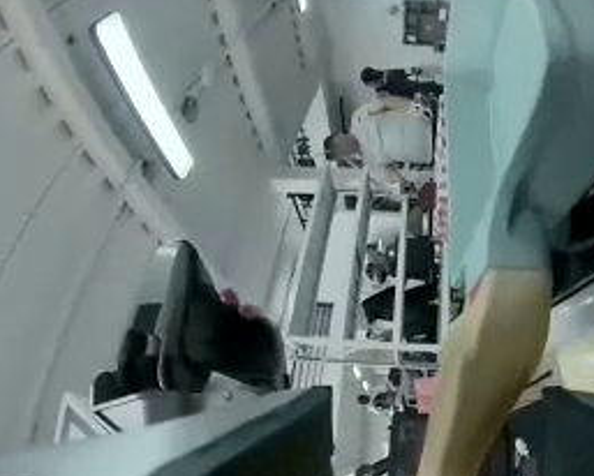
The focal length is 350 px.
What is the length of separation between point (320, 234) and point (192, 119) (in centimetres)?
164.6

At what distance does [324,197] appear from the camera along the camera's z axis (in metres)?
3.733

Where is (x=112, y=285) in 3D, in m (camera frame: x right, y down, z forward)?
(-1.301, 0.324, 2.504)

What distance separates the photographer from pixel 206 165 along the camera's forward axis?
11.493ft

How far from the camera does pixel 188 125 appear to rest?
316.1 centimetres

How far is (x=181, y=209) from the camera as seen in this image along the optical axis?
317.4 cm

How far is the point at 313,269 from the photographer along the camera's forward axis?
3442mm

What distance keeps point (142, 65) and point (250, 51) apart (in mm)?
1981

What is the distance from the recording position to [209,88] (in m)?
3.385

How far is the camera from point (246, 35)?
3.577 meters

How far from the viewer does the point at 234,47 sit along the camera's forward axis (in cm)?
350.2

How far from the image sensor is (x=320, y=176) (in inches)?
157.59

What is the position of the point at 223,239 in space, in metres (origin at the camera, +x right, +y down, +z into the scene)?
(-0.786, 0.013, 3.887)

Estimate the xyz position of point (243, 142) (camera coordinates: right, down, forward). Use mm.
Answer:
(-644, -1097, 4148)
